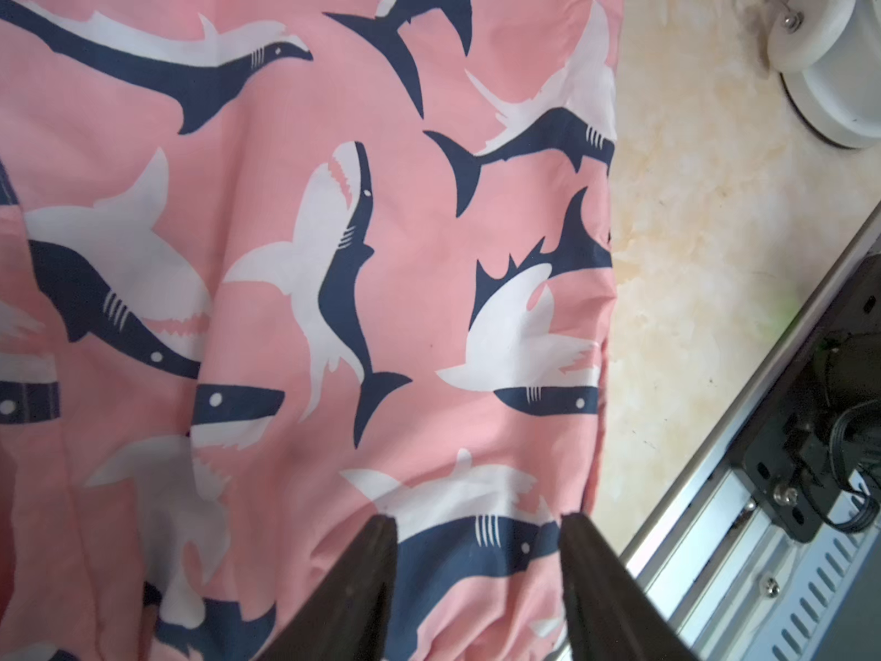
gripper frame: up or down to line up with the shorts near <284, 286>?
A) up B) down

A

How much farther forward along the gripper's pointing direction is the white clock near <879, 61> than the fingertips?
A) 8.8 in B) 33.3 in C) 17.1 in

A

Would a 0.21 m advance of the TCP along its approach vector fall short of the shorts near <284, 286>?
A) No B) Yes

A

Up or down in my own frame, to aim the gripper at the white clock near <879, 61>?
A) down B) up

B

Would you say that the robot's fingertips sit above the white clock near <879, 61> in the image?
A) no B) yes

A

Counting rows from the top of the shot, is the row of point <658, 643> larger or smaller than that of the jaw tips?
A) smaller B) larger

B

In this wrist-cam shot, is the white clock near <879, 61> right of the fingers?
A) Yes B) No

A

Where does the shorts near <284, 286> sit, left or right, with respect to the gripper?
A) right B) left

B

